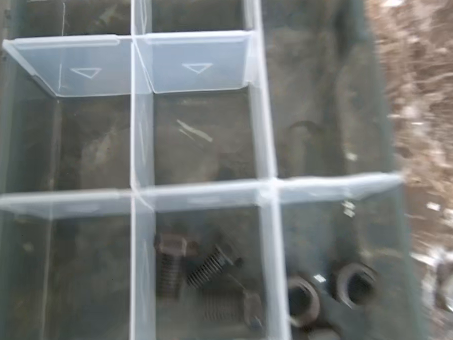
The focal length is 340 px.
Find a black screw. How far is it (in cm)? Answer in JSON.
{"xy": [223, 257], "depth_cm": 19.8}
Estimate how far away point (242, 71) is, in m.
0.201
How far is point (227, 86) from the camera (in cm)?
21.7
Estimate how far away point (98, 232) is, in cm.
20.0
